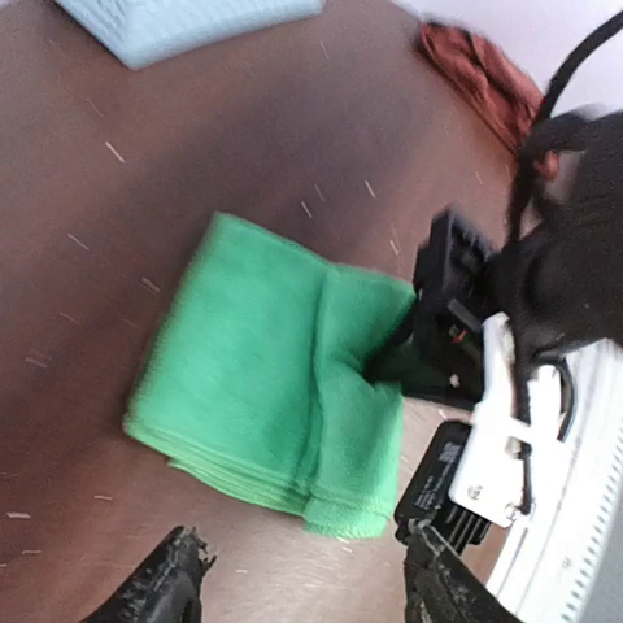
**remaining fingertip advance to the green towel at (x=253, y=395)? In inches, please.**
5.7 in forward.

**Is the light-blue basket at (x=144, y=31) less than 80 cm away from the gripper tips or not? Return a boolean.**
True

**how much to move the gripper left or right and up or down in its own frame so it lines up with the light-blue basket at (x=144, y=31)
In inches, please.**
The gripper should go 5.2 in left and 7.4 in up.

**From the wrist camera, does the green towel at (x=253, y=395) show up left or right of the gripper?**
Hmm, left.

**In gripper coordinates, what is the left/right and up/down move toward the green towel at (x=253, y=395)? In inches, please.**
To line the gripper up with the green towel at (x=253, y=395) in its own frame, it should move 1.1 in left and 2.0 in down.

